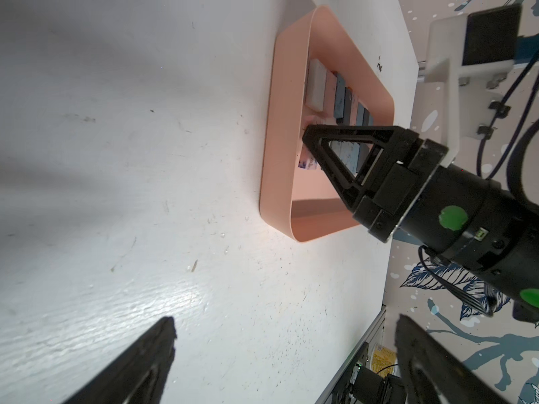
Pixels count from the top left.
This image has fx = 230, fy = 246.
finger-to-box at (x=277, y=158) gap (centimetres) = 13
